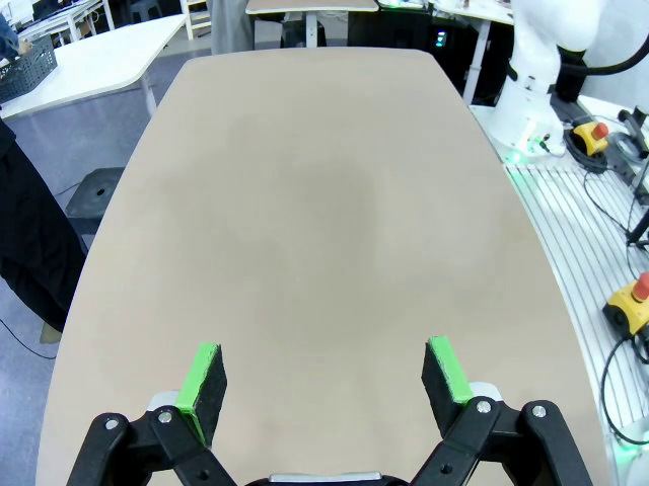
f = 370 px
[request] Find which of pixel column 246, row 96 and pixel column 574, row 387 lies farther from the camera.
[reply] pixel column 246, row 96
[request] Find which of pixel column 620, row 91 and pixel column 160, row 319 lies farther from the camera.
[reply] pixel column 620, row 91
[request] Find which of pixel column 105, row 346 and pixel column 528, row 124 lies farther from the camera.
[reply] pixel column 528, row 124
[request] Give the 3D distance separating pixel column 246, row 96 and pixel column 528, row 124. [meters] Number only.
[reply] 0.604
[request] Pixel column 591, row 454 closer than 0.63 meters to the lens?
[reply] Yes
